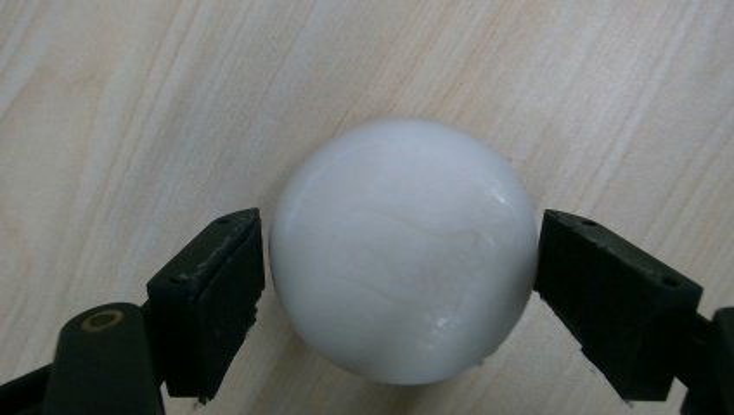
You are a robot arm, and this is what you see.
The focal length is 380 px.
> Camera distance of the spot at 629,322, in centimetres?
6.8
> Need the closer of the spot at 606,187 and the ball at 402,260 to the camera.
ball at 402,260
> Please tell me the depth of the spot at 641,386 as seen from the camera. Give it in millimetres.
67
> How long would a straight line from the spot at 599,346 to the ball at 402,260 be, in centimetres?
4.3
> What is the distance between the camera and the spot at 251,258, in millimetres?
86
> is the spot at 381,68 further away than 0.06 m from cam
yes
